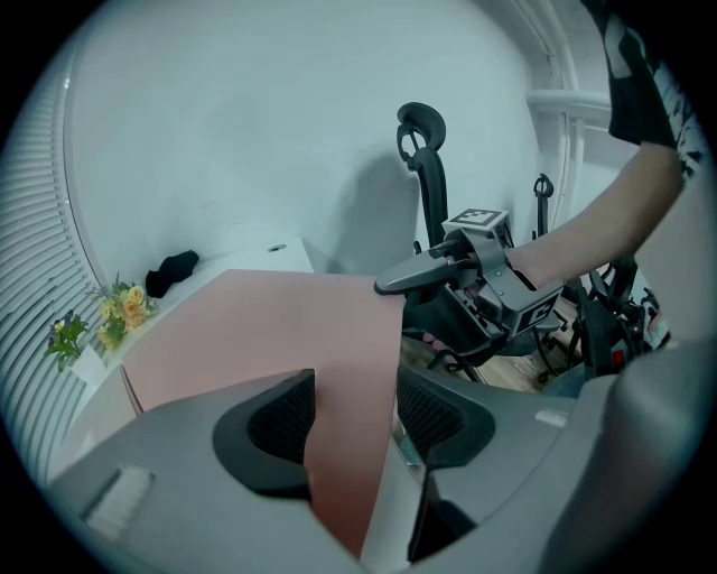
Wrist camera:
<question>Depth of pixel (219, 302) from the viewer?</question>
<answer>about 13.6 cm</answer>
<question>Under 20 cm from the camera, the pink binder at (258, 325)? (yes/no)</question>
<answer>yes</answer>
